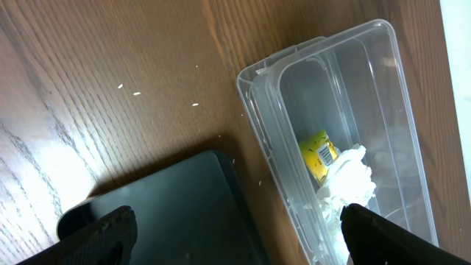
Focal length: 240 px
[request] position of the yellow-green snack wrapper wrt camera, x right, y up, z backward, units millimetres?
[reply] 105, -27, -310
